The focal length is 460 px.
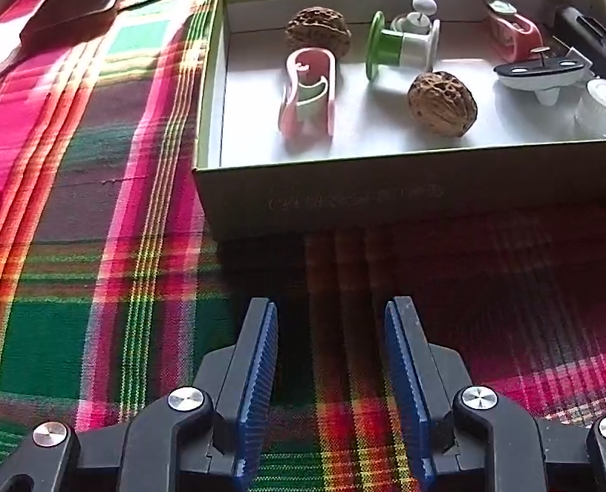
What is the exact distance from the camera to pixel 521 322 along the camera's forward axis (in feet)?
0.454

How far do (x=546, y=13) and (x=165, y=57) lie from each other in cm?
23.8

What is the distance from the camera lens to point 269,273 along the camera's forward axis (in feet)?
0.506

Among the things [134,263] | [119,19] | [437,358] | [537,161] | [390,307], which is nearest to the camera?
[437,358]

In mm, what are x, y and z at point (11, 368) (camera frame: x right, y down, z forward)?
(-104, 46, 136)

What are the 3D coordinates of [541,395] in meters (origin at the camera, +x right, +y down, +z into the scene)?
(0.073, 0.048, 0.124)

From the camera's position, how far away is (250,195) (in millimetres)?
141

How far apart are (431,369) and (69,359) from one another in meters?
0.117

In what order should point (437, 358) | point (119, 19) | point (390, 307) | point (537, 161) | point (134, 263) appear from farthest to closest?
point (119, 19) > point (134, 263) > point (537, 161) > point (390, 307) > point (437, 358)

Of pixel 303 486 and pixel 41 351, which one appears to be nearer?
pixel 303 486

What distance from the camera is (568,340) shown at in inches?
5.21

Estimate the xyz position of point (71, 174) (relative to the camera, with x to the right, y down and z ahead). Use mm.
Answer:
(-105, -30, 187)

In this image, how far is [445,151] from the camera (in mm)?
132

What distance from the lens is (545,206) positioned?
0.161 meters

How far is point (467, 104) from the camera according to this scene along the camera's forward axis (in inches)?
6.61

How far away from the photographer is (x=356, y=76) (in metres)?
0.212

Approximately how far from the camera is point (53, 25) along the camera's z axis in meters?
0.253

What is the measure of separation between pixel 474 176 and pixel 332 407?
8.6 cm

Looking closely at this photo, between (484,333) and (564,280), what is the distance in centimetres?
3.9

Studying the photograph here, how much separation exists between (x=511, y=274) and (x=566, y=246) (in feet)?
0.094

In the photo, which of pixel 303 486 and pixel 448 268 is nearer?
pixel 303 486

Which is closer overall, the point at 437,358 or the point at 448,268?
the point at 437,358

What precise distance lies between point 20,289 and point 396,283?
0.141m
